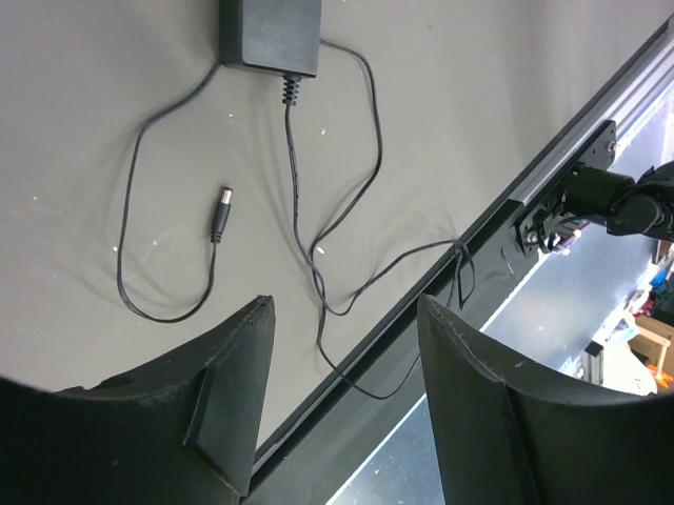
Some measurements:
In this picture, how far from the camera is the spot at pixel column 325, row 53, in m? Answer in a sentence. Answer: The camera is separated from the spot at pixel column 325, row 53 by 0.260 m.
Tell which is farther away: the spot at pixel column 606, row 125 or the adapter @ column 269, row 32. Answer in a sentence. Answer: Ranking the spot at pixel column 606, row 125 and the adapter @ column 269, row 32 by depth, the farther comes out as the spot at pixel column 606, row 125.
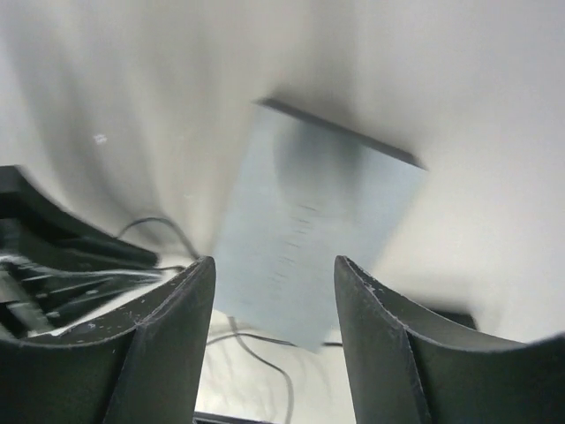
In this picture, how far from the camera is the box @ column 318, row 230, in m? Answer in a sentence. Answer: The camera is separated from the box @ column 318, row 230 by 0.217 m.
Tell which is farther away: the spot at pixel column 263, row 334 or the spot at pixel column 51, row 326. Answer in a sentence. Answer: Ranking the spot at pixel column 263, row 334 and the spot at pixel column 51, row 326 by depth, the farther comes out as the spot at pixel column 263, row 334.
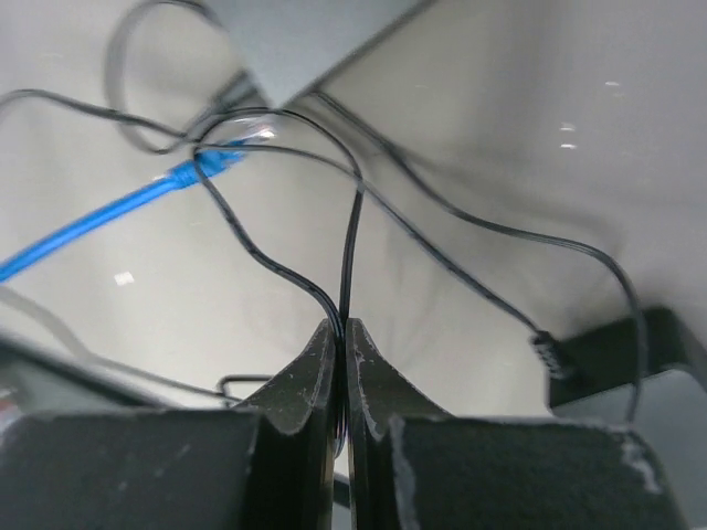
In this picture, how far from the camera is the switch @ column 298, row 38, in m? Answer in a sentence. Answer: The camera is separated from the switch @ column 298, row 38 by 0.114 m.
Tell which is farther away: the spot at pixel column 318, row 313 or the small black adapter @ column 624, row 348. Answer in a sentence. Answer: Ranking the spot at pixel column 318, row 313 and the small black adapter @ column 624, row 348 by depth, the farther comes out as the spot at pixel column 318, row 313.
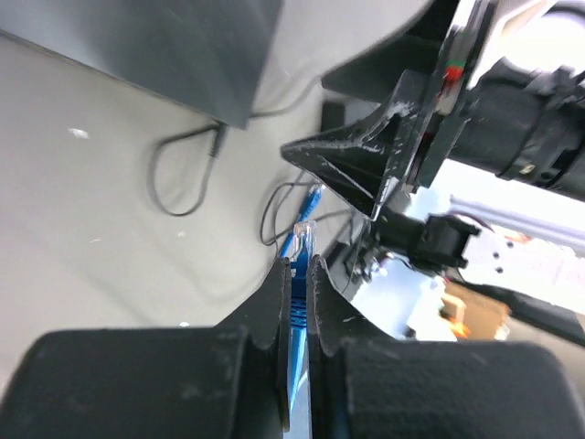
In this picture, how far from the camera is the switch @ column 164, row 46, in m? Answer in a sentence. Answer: The camera is separated from the switch @ column 164, row 46 by 0.204 m.
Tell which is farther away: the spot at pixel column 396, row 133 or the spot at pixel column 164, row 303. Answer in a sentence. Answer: Ranking the spot at pixel column 396, row 133 and the spot at pixel column 164, row 303 by depth, the farther comes out as the spot at pixel column 164, row 303.
